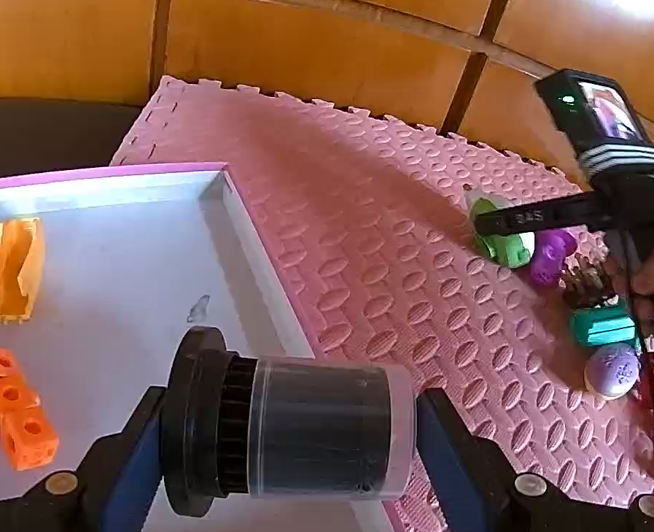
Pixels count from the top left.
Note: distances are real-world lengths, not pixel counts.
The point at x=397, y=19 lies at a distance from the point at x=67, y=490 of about 53 cm.
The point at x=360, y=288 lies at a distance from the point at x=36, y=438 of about 22 cm.
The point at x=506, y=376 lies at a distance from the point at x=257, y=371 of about 23 cm.
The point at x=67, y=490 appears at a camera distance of 6 cm.
